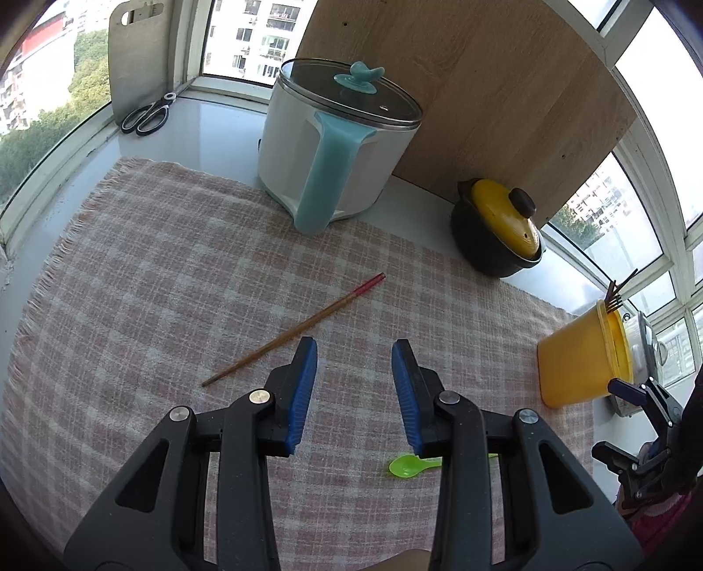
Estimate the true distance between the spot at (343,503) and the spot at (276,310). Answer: 19cm
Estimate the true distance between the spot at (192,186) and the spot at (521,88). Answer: 48cm
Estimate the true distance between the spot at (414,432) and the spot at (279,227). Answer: 26cm
